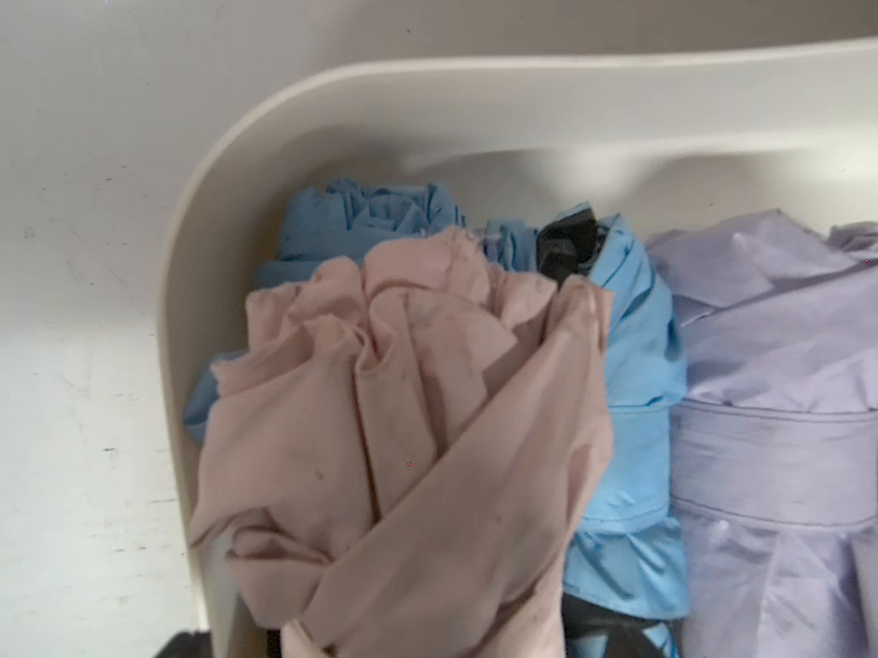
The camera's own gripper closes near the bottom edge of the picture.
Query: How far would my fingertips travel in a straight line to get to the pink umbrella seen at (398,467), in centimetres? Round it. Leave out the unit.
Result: 3
